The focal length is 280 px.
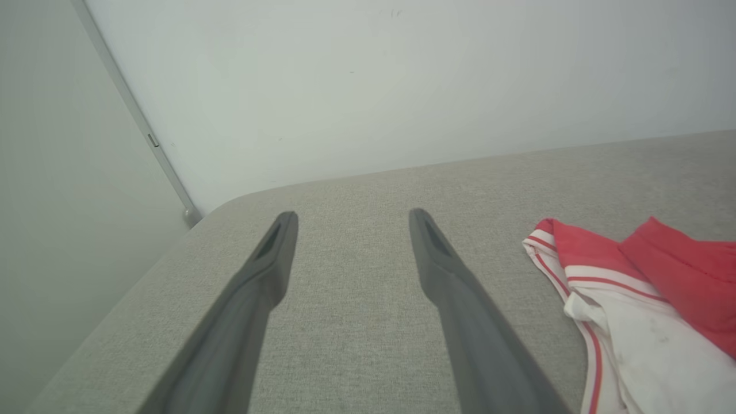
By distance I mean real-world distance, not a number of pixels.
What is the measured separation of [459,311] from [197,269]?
0.381 m

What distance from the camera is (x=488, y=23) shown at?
53.5 cm

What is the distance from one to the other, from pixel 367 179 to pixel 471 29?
368mm

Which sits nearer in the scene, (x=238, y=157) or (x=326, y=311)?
(x=326, y=311)

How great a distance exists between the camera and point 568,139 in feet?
2.061

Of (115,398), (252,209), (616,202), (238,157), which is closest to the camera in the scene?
(115,398)

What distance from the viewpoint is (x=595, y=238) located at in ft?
0.762

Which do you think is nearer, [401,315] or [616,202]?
[401,315]

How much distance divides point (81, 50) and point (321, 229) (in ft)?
2.295

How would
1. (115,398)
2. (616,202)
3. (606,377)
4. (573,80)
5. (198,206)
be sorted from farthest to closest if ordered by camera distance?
(198,206) → (573,80) → (616,202) → (115,398) → (606,377)

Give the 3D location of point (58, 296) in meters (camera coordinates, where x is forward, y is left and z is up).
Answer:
(0.495, 0.585, -0.185)

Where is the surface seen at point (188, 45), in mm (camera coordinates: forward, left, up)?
(619, 405, 350)

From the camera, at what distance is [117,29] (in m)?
0.613

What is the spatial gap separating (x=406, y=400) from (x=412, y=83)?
1.898ft

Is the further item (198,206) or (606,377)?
(198,206)

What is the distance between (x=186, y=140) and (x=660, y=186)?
0.945m

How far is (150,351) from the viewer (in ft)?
0.842

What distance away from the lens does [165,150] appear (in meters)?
0.769

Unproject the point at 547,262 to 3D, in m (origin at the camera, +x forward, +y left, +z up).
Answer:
(0.246, -0.160, -0.057)

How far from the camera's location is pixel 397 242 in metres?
0.314

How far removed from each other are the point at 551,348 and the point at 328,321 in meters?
0.171

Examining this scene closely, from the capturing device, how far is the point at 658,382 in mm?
155

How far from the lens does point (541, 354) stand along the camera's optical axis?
18.9 centimetres
